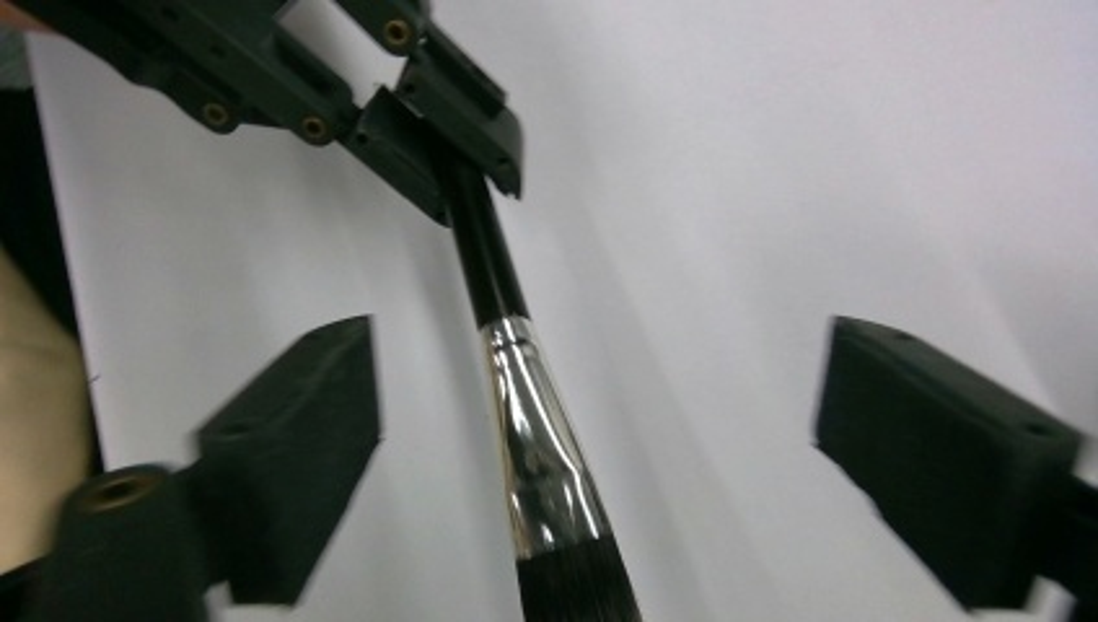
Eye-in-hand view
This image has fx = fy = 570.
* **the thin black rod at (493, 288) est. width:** 11 millimeters.
